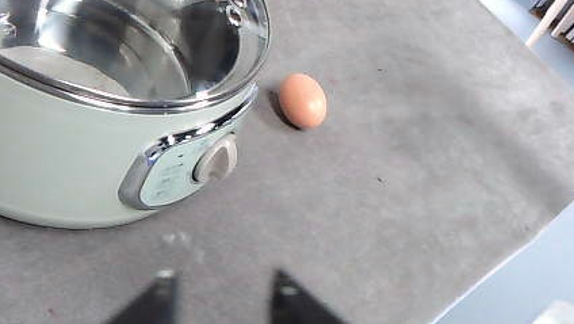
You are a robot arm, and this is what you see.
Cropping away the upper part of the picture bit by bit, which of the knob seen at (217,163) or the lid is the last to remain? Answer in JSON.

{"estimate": "the knob"}

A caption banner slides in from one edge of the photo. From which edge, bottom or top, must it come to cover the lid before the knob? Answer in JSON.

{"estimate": "top"}

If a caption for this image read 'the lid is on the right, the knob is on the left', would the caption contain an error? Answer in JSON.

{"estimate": "yes"}

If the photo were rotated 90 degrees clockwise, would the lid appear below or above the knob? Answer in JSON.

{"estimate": "above"}

